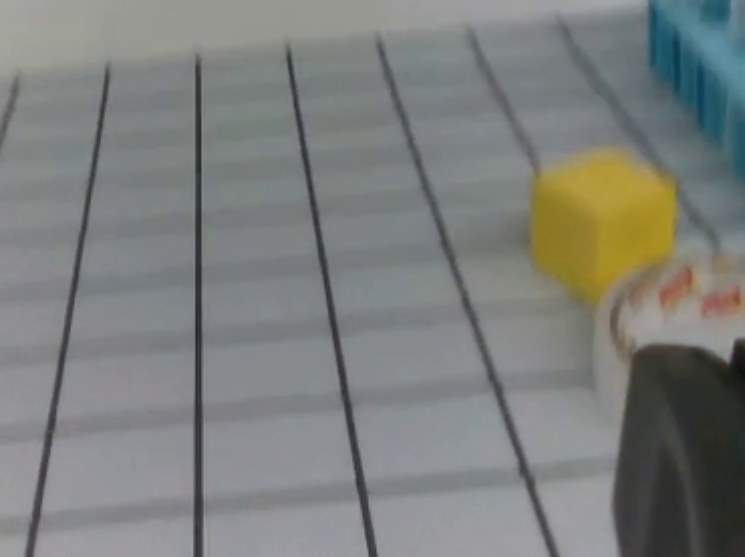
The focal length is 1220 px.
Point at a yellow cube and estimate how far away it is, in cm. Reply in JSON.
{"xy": [599, 218], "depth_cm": 42.7}
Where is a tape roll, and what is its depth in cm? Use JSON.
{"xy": [739, 312], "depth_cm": 43.2}
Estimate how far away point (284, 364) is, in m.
0.430
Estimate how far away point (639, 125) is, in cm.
56.6
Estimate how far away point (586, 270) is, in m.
0.443
